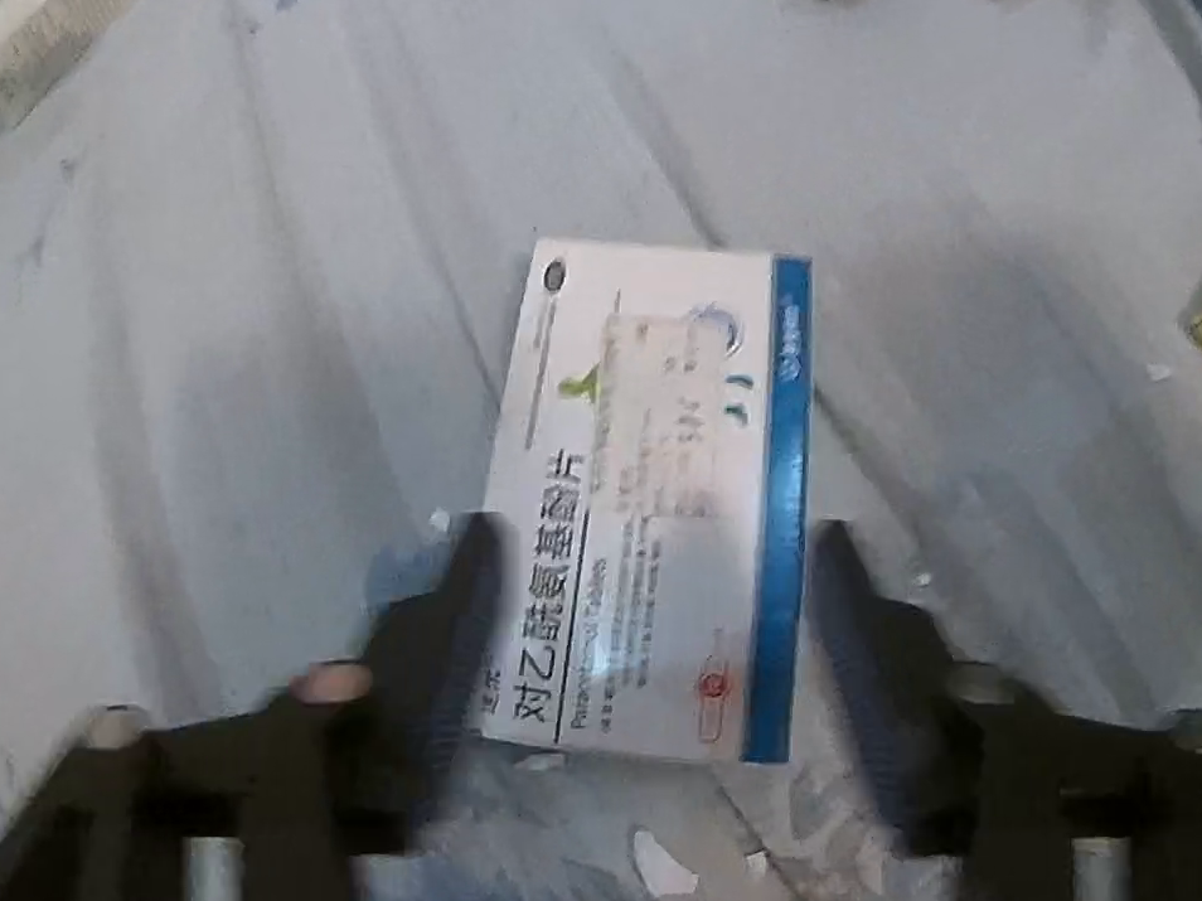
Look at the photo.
1. Can I get the width of the white-and-blue tablet box? In centimetres, please.
7.2 cm
2. Give me the depth of the white-and-blue tablet box. In centimetres, please.
16.7 cm
